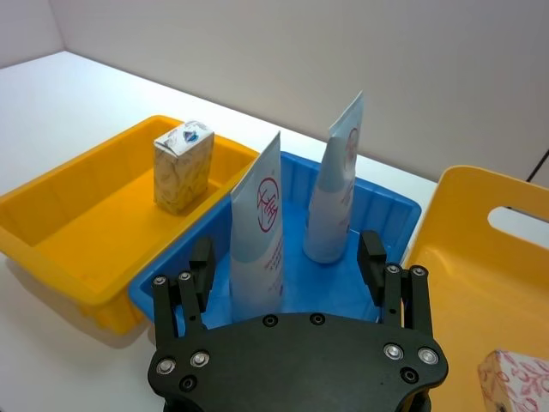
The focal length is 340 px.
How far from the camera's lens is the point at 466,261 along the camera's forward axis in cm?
36.2

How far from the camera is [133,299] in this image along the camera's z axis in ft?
0.804

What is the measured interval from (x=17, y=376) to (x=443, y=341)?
360mm

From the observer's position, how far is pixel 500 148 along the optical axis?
1.319 feet

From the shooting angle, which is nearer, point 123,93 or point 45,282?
point 45,282

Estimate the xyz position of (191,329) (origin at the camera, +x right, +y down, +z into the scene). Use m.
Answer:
(-0.032, 0.047, 0.127)

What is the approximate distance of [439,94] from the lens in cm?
40.0

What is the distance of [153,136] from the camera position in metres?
0.431

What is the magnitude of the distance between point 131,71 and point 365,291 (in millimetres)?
613

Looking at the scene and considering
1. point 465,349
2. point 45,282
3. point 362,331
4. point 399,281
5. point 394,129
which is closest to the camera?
point 362,331

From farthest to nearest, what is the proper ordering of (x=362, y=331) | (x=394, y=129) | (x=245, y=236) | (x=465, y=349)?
1. (x=394, y=129)
2. (x=465, y=349)
3. (x=245, y=236)
4. (x=362, y=331)

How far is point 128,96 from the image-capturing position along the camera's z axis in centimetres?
60.5

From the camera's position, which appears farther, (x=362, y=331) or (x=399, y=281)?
(x=399, y=281)

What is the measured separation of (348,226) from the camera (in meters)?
0.329

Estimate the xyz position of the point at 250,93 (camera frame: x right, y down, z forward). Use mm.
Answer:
(-43, -184, 556)

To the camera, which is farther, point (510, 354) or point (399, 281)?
point (510, 354)

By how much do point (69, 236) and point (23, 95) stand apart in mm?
382

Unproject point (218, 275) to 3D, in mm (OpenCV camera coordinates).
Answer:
(-58, 72, 339)

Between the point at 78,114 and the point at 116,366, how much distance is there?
17.39 inches

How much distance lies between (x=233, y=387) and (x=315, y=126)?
47.5cm

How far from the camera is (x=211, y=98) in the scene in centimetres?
60.4

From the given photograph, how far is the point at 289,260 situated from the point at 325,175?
0.121 meters

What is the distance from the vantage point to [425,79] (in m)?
0.398
